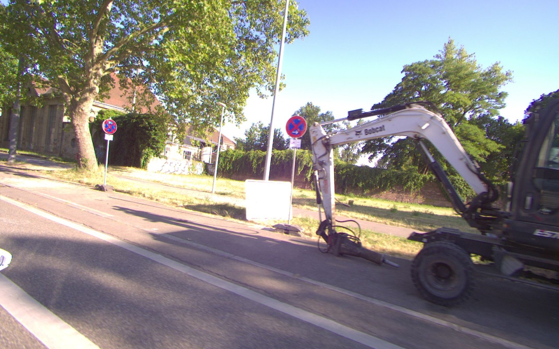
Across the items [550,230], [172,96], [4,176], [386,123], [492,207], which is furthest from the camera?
[4,176]

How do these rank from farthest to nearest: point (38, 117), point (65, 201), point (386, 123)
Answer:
point (38, 117) > point (65, 201) > point (386, 123)

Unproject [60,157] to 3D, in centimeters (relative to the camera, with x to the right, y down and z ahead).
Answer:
(-2869, -312, 3751)

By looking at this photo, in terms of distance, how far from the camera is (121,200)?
1036 cm

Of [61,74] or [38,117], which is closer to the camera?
[61,74]

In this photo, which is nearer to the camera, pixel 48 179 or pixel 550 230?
pixel 550 230

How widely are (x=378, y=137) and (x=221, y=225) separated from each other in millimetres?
4653

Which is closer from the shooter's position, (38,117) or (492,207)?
(492,207)

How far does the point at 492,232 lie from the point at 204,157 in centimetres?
5995

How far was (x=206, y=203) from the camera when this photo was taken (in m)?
10.9

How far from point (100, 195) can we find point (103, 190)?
111 cm

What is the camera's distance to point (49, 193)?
1010 cm

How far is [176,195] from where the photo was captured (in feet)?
39.1

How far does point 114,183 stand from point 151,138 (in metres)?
15.2

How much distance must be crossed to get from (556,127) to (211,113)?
21328 millimetres

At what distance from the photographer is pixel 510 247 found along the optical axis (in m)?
4.25

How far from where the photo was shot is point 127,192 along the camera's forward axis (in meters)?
12.1

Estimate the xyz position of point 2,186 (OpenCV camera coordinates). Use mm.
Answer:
(-10483, 168, 10829)

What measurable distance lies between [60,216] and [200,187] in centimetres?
1077

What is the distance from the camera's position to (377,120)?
5629mm

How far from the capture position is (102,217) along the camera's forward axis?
7383mm

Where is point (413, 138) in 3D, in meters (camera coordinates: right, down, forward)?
(2.44, -0.78, 5.29)

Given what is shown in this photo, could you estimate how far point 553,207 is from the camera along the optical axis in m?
3.62
